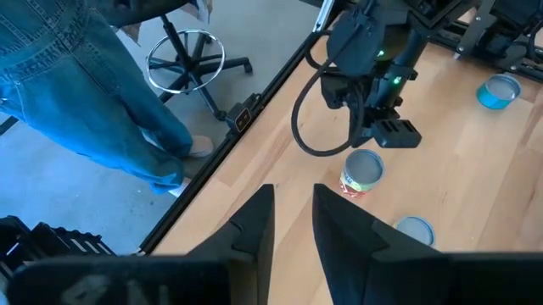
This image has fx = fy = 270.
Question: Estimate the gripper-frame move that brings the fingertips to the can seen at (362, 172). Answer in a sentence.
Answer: Move the gripper 0.138 m to the right, 0.128 m down and 0.296 m forward.

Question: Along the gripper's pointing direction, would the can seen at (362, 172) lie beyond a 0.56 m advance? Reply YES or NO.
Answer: NO

